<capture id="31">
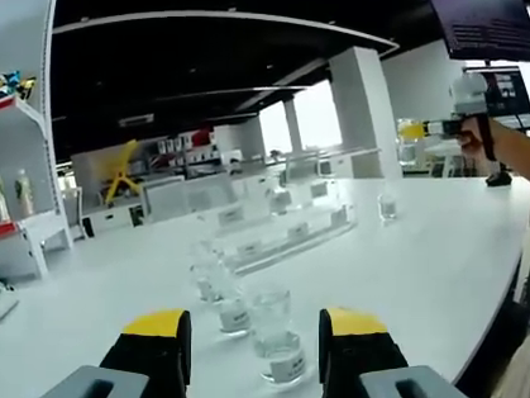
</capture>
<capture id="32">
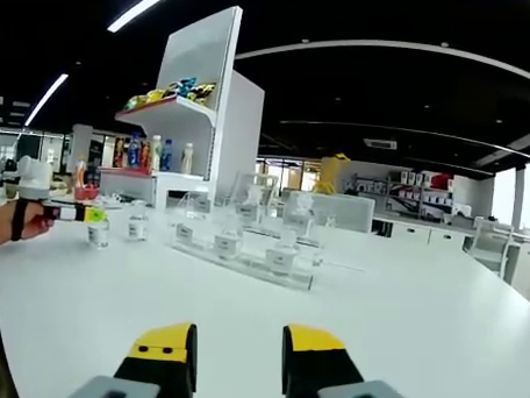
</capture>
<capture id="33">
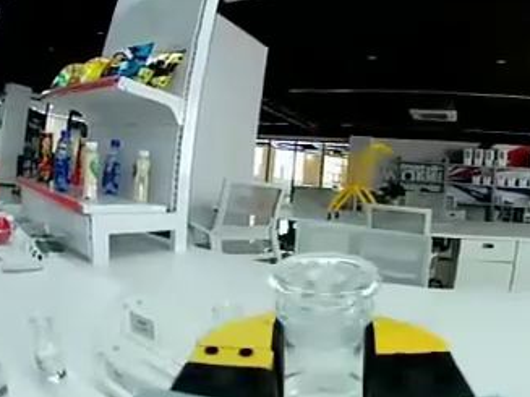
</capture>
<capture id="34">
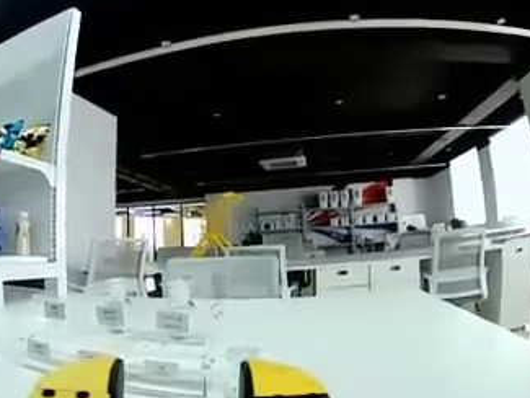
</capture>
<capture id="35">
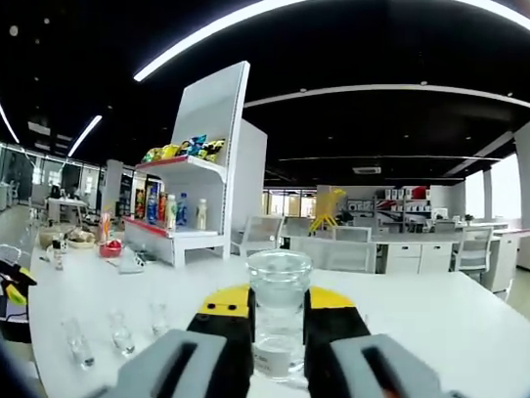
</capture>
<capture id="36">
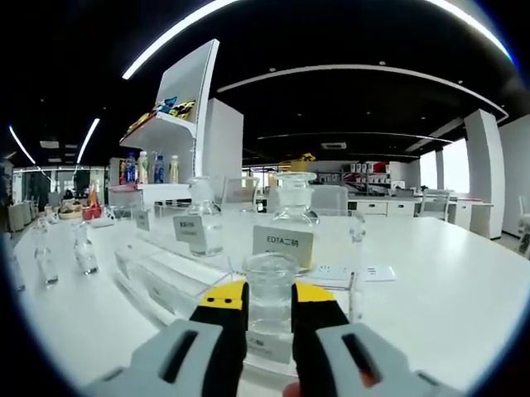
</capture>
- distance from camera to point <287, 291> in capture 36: 0.1 m
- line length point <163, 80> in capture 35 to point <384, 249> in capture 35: 3.9 m
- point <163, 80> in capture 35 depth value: 2.6 m
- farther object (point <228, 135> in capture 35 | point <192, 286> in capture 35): point <228, 135> in capture 35
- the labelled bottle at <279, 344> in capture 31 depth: 0.2 m
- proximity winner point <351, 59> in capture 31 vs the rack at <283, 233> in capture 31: the rack at <283, 233> in capture 31
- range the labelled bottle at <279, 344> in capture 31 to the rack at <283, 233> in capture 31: 0.3 m
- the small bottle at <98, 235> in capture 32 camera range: 0.4 m
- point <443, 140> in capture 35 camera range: 2.9 m
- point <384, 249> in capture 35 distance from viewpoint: 2.0 m
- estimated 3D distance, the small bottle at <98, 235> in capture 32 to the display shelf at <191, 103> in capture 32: 0.9 m
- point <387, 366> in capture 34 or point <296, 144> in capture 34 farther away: point <296, 144> in capture 34
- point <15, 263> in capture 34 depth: 0.9 m
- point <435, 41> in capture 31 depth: 3.7 m
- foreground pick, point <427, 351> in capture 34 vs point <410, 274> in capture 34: point <427, 351> in capture 34
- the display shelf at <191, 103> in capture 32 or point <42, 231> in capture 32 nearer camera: point <42, 231> in capture 32
